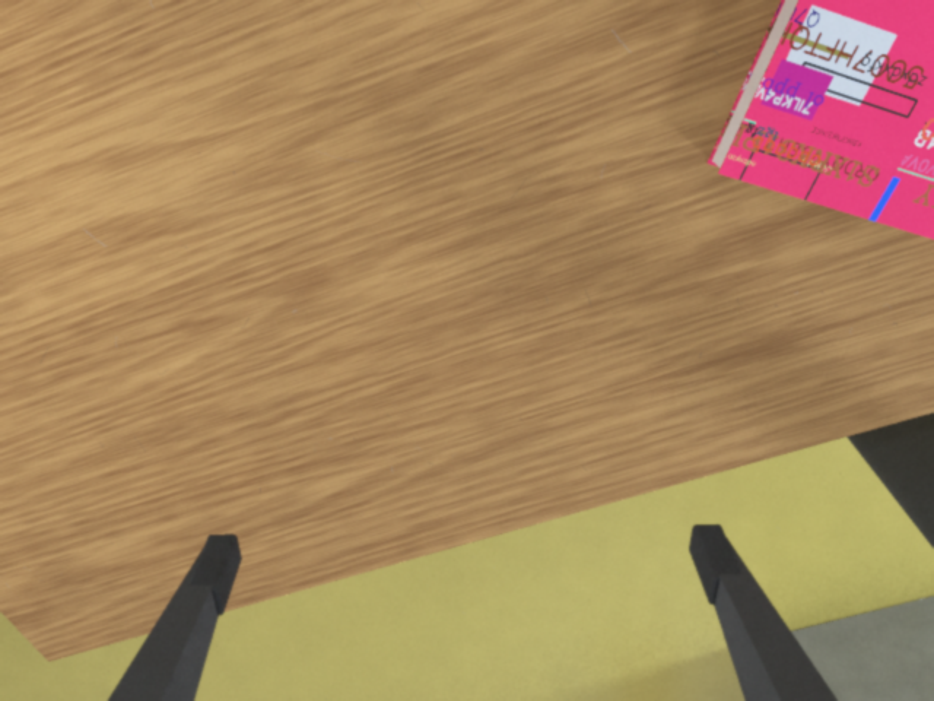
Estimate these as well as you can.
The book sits 310 millimetres from the gripper's fingertips.
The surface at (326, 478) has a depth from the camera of 480 millimetres.
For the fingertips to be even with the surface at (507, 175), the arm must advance 268 millimetres.
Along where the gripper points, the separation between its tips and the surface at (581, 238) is 269 millimetres.
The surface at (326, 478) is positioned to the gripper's left.
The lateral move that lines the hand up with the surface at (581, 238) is 66 millimetres to the right.
